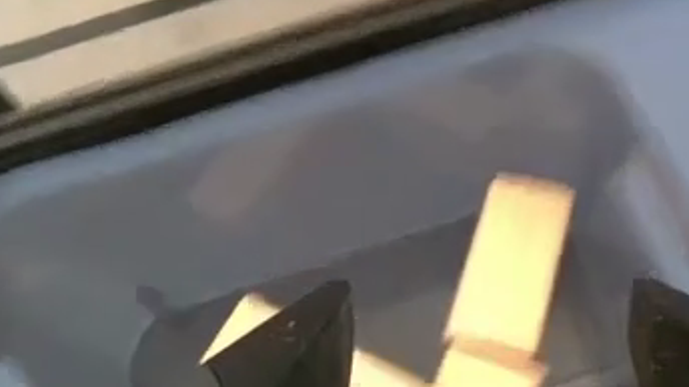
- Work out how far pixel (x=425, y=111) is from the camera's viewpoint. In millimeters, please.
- 276 mm
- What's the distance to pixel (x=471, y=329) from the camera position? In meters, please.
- 0.199 m
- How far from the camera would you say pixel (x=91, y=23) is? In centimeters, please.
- 168.9 cm
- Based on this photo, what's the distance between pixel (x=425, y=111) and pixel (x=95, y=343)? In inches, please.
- 6.1 in
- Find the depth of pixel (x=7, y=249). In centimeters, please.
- 23.1 cm
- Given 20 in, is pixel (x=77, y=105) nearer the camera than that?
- yep
